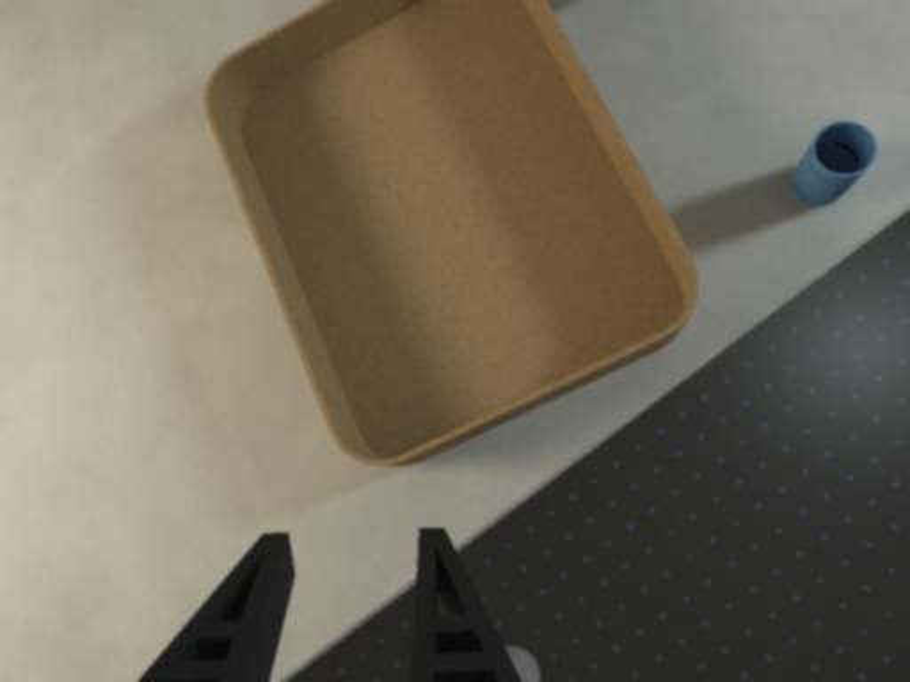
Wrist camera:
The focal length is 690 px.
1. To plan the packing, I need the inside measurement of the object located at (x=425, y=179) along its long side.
approx. 276mm
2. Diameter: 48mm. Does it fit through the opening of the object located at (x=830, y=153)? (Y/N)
N
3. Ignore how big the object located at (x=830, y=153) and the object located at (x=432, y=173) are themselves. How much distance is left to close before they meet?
approx. 76mm
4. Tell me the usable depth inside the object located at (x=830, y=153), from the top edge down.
approx. 37mm
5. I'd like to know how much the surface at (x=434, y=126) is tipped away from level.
approx. 0 degrees
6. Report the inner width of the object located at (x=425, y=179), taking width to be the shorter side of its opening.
approx. 209mm
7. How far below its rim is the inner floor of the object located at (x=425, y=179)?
approx. 40mm
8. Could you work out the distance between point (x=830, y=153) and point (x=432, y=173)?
approx. 231mm
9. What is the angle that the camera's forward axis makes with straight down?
approx. 16 degrees
